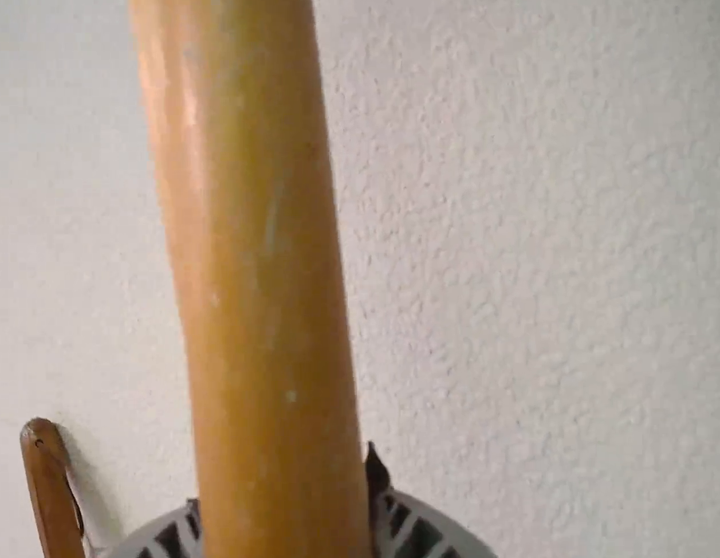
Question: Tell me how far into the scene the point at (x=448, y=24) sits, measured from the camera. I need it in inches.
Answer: About 11.0 in

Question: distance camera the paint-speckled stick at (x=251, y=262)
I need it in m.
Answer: About 0.072 m

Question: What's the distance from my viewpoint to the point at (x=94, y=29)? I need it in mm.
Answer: About 388 mm

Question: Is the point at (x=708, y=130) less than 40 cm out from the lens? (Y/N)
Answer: Y

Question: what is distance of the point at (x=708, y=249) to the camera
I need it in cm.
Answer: About 23.6 cm

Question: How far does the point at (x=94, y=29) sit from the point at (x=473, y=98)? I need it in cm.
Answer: About 28.7 cm

